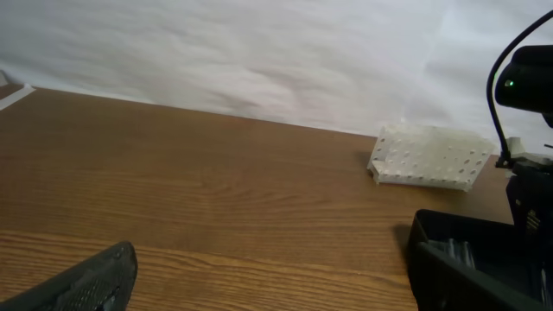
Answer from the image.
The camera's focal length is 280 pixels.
Operator: What's the distance to point (351, 257) from the camera position? In m, please.
Robot: 0.331
Operator: I want to know how far point (501, 218) is from the camera. In m, please.
Robot: 0.441
Operator: Which lies at the greater depth: point (28, 85) or point (388, 205)?
Robot: point (28, 85)
